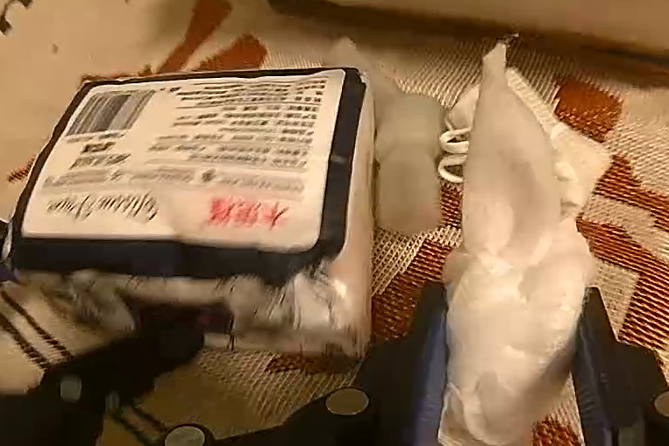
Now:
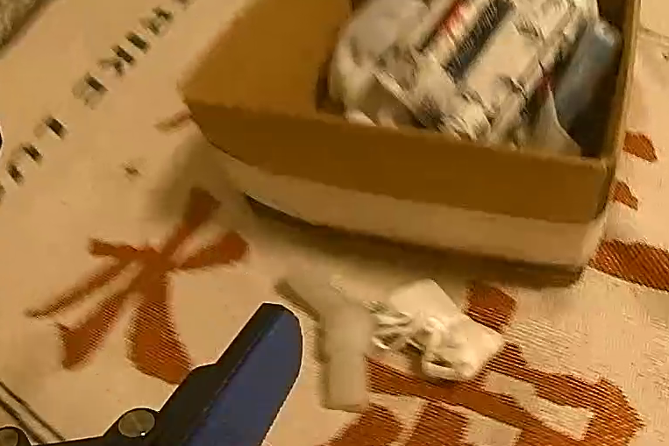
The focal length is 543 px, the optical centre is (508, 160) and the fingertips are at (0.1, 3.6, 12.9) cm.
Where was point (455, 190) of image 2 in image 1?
out of view
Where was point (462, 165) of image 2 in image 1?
out of view
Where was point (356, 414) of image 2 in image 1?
[418, 246]
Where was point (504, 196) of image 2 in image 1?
out of view
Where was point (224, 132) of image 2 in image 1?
out of view
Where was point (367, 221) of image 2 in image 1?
out of view
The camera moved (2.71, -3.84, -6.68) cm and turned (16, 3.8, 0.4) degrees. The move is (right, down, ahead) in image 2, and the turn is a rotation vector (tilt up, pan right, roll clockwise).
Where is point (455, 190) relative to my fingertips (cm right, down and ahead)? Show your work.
Match in image 1: out of view, so can't triangulate
Depth ~ 23.8 cm
Right of the camera = (x - centre x) * depth / focal length = (455 - 508) * 23.8 / 543 = -2.3 cm
Down from the camera = (y - centre y) * depth / focal length = (190 - 160) * 23.8 / 543 = 1.3 cm
Offset = (right, down, depth) - fingertips = (-2.3, 1.3, 23.8) - (0.1, 3.6, 12.9) = (-2.4, -2.3, 10.9) cm
If I closed now, would that point be between the fingertips? no
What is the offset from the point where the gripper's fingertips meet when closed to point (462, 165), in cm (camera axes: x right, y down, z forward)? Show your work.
Match in image 1: out of view, so can't triangulate
Depth ~ 22.5 cm
Right of the camera = (x - centre x) * depth / focal length = (462 - 508) * 22.5 / 543 = -1.9 cm
Down from the camera = (y - centre y) * depth / focal length = (165 - 160) * 22.5 / 543 = 0.2 cm
Offset = (right, down, depth) - fingertips = (-1.9, 0.2, 22.5) - (0.1, 3.6, 12.9) = (-2.0, -3.4, 9.6) cm
If I closed now, would that point be between the fingertips? no
